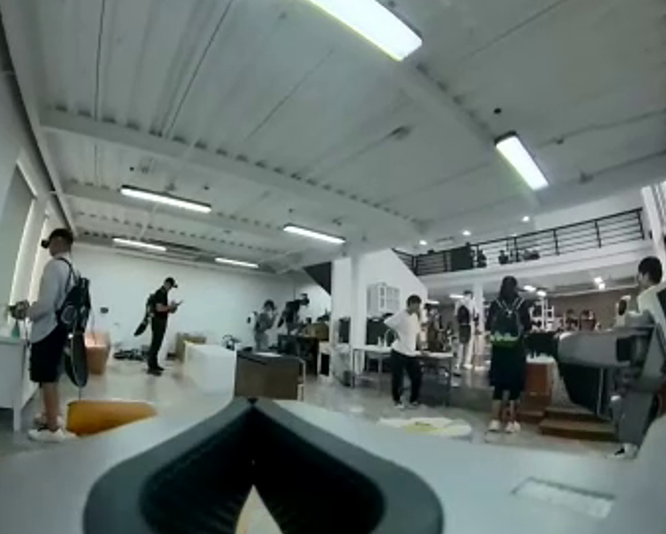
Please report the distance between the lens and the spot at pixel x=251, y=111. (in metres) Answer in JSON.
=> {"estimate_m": 2.274}
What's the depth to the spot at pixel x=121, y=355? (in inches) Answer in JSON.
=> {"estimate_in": 185.7}
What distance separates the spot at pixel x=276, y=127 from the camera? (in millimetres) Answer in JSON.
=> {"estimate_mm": 2535}
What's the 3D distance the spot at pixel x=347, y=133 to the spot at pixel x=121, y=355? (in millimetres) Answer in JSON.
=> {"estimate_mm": 5597}
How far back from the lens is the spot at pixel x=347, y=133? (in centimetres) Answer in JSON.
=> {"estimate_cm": 269.1}
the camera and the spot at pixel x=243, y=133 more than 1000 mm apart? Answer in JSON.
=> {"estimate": true}
